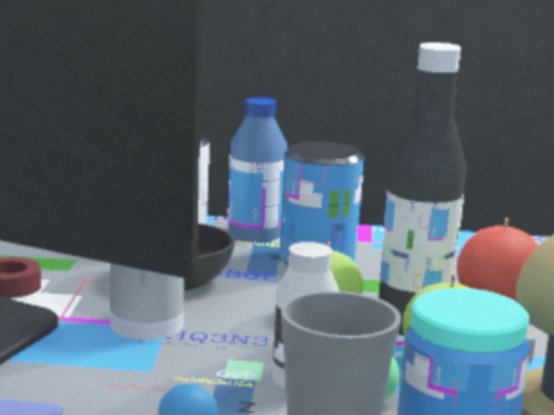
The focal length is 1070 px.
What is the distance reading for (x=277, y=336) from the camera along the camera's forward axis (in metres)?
0.78

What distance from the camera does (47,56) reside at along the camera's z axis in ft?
2.32

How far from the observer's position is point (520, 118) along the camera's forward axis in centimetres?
133.6

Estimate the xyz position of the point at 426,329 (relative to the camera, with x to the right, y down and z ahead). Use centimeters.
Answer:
(9.0, 7.4, 64.9)

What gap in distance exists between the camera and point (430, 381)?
2.131 ft

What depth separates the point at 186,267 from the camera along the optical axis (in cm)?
70.8

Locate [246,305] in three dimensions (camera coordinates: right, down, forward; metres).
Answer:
(-0.027, 0.086, 0.926)

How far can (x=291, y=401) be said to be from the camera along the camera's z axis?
0.65 m

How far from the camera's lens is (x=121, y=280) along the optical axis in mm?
838

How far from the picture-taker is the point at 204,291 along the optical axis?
95.4cm
